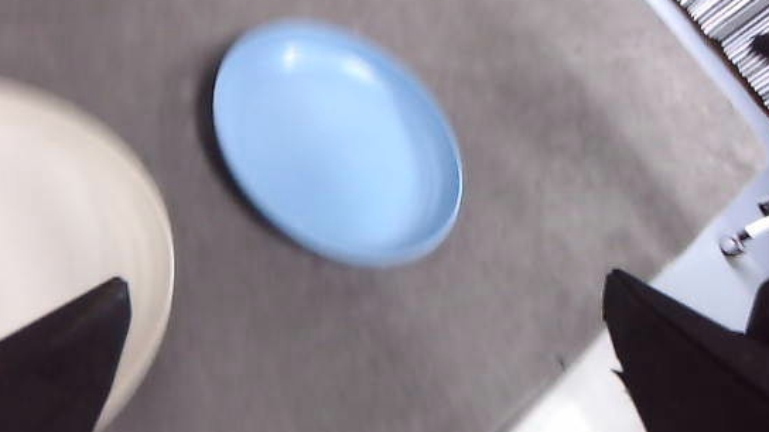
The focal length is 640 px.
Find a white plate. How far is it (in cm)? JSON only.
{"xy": [21, 223], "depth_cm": 33.5}
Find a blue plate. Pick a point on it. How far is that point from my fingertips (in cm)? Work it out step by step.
Where the fingertips would meet: pixel (374, 291), depth ≈ 12.3 cm
Blue plate: pixel (334, 141), depth ≈ 48.0 cm
Ahead = object depth − fingertip depth = 48.0 − 12.3 = 35.7 cm
Right of the fingertips ≈ -2.8 cm
Down from the fingertips ≈ -2.7 cm
Total distance = √(ahead² + right² + down²) = √(35.7² + (-2.8)² + (-2.7)²) = 35.9 cm
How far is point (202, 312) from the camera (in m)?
0.36
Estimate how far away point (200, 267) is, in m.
0.38
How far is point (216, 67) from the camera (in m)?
0.47
